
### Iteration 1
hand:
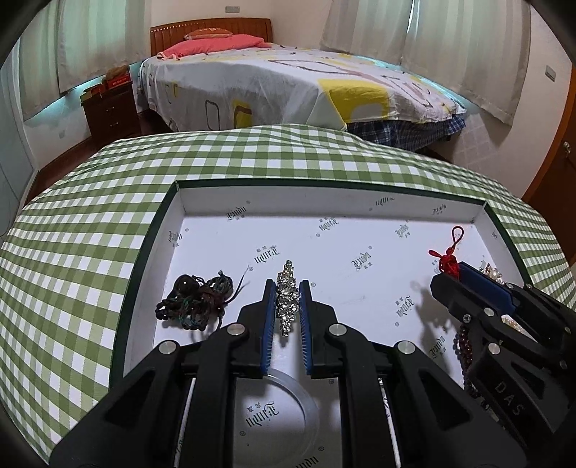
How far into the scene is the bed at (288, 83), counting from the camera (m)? 0.335
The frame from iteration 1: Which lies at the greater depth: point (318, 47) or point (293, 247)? point (318, 47)
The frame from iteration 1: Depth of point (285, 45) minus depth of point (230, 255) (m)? 1.582

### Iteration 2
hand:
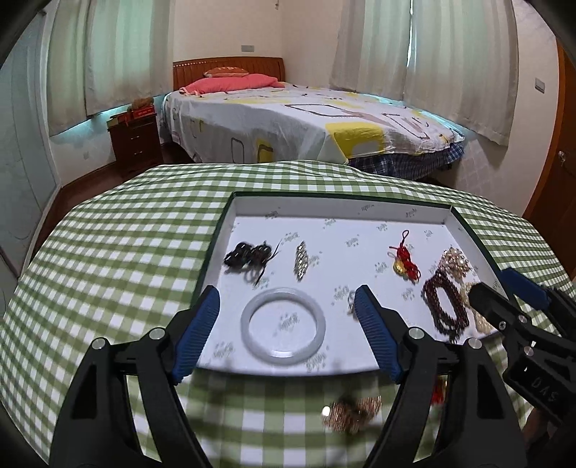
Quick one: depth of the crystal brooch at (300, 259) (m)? 0.228
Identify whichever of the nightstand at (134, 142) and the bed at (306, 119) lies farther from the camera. nightstand

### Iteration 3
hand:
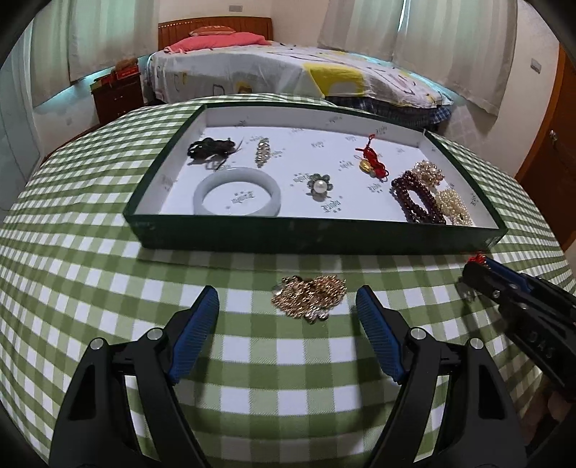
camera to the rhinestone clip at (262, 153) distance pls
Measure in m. 0.214
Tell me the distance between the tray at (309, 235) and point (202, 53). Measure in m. 1.006
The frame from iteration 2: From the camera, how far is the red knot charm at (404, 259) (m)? 0.219
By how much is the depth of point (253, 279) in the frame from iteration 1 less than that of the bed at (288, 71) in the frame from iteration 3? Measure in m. 0.267
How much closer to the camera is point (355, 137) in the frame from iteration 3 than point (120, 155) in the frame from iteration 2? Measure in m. 1.136
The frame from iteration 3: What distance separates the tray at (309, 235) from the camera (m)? 0.127
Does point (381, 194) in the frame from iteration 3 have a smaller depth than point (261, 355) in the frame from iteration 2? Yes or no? no
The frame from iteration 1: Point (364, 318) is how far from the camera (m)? 0.129
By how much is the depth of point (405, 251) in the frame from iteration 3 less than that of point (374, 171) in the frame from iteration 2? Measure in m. 0.429
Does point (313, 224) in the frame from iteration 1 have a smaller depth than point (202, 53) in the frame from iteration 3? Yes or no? yes
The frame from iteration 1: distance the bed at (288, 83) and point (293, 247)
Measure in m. 0.329
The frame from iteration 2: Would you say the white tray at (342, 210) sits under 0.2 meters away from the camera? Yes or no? no
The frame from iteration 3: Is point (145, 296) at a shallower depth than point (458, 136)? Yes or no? yes
